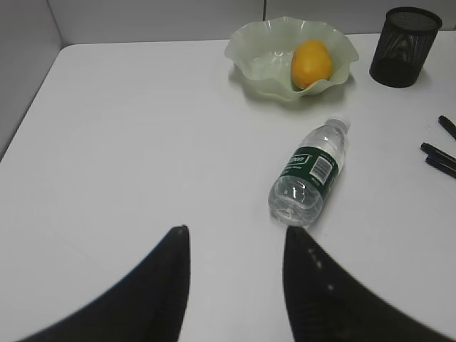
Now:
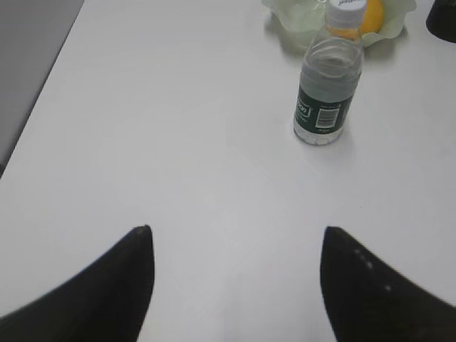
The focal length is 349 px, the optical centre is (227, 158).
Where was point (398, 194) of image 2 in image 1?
[358, 220]
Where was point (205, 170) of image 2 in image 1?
[178, 207]
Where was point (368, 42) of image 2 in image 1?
[321, 88]
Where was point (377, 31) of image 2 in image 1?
[328, 79]
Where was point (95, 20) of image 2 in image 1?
[68, 73]
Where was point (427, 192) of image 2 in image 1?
[383, 217]
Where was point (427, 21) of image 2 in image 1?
[370, 70]
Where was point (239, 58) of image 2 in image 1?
[207, 104]
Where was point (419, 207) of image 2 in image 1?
[377, 231]
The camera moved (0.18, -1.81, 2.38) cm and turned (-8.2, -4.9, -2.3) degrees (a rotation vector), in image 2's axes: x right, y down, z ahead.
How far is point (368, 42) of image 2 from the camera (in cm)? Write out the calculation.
Same point in image 1: (321, 88)
Lens distortion: small
Without the rotation = (321, 88) rotated by (8.2, 4.9, 2.3) degrees = (362, 36)
Shift in x = 362 − 368 = -6 px, too small to triangulate
Depth ≈ 47.9 cm
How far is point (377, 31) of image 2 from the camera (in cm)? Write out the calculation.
Same point in image 1: (328, 79)
Lens distortion: small
Without the rotation = (328, 79) rotated by (8.2, 4.9, 2.3) degrees = (371, 26)
Shift in x = 371 − 377 = -6 px, too small to triangulate
Depth ≈ 50.2 cm
